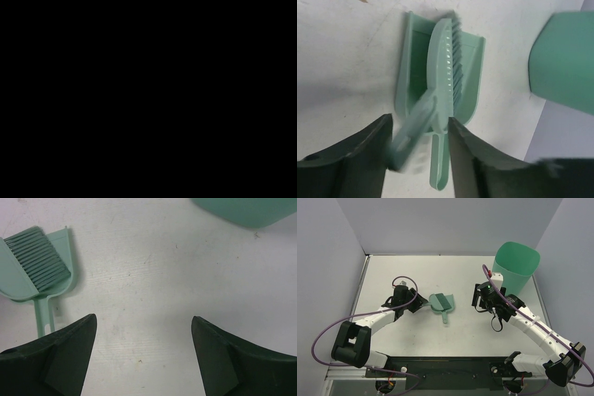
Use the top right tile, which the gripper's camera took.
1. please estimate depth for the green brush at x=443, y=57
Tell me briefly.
The range from the camera to the green brush at x=443, y=57 is 7.6in.
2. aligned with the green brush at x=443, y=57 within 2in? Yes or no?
yes
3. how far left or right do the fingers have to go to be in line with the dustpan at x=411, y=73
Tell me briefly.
Taken left-right from the claw, the dustpan at x=411, y=73 is located 0.5in left.
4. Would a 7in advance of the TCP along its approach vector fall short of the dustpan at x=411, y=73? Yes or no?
no
